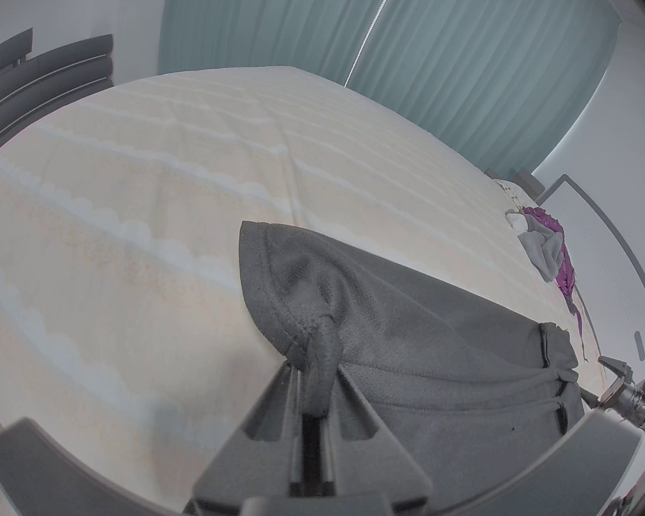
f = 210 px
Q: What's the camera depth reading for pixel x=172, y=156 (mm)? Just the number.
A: 142
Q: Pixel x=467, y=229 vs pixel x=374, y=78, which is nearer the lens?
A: pixel x=467, y=229
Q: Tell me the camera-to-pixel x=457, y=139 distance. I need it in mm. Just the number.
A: 1267
